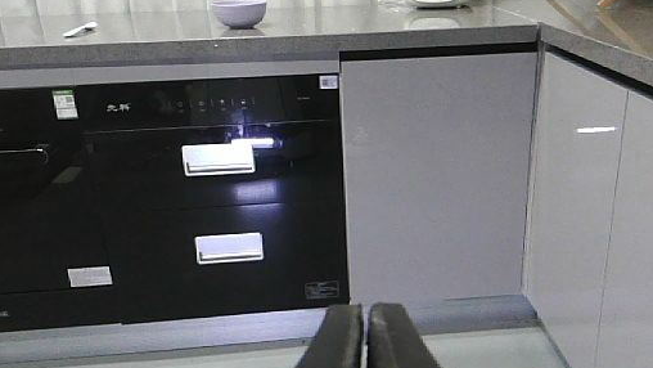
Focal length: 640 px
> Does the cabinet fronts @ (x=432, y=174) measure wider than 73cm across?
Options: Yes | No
No
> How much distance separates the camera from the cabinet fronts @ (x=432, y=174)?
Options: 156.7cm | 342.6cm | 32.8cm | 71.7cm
156.7cm
